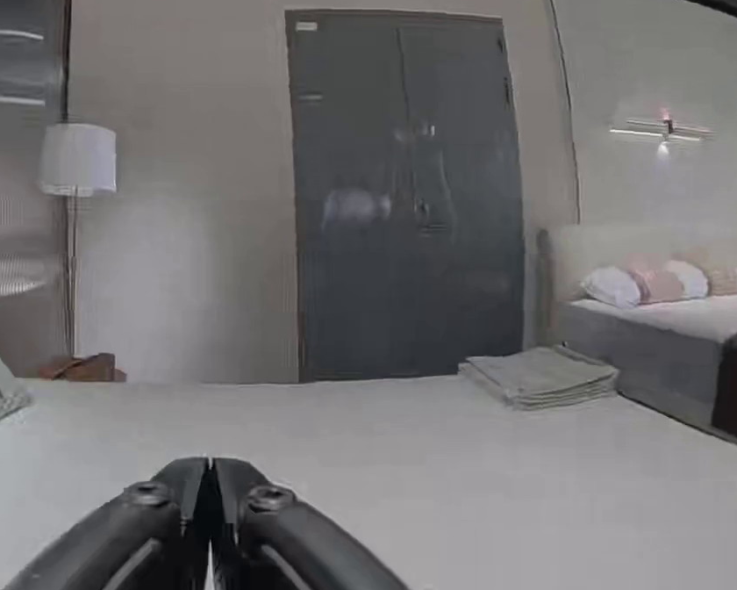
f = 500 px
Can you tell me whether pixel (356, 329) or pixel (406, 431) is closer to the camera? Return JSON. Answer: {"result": "pixel (406, 431)"}
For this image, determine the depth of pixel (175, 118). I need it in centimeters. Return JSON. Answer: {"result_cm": 262}
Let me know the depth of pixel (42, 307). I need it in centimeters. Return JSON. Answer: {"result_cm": 215}
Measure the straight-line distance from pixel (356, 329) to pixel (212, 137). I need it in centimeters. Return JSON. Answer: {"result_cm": 141}
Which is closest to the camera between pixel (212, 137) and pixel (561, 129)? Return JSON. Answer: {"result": "pixel (212, 137)"}
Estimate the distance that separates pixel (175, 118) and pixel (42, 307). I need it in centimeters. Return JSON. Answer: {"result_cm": 134}
